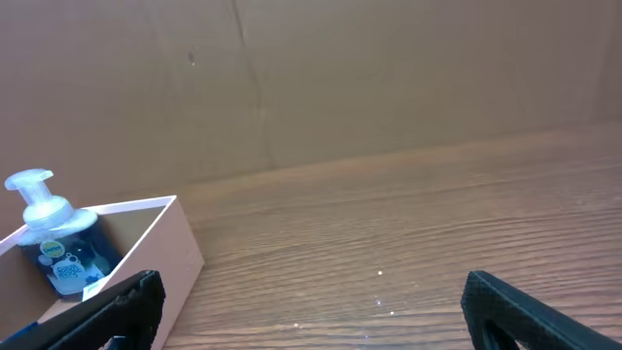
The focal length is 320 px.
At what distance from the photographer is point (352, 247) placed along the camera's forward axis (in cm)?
39.2

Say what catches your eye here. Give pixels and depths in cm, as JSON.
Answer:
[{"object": "brown cardboard wall", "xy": [389, 68], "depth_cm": 55.3}]

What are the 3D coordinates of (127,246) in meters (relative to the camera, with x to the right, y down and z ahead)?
(-0.236, 0.095, 0.410)

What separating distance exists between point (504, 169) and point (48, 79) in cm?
80.9

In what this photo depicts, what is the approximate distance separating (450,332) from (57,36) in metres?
0.722

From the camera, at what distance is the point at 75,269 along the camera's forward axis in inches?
14.40

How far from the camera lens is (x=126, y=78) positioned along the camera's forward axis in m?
0.568

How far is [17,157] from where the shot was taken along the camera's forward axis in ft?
2.134

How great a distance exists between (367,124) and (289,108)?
15.2cm

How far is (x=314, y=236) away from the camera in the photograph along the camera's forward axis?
42.6 cm

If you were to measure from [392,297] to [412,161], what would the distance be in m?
0.316

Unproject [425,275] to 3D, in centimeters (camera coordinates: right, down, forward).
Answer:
(12.4, 10.8, 33.2)

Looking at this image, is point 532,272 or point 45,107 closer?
point 532,272

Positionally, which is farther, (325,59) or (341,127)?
(341,127)

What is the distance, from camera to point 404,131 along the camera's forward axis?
0.603 m

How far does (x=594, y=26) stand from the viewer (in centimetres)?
51.8

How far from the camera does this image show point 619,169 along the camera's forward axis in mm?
439
